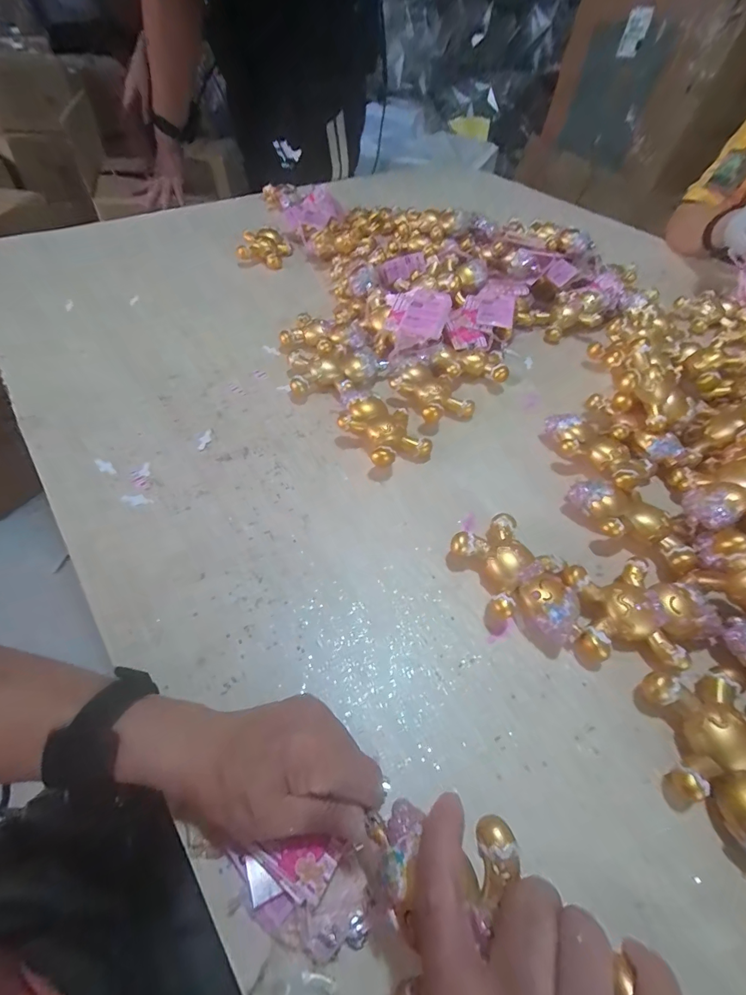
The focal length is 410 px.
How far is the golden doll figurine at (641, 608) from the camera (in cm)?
32.5
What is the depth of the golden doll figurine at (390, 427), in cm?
44.2
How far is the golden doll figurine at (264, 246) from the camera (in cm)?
70.0
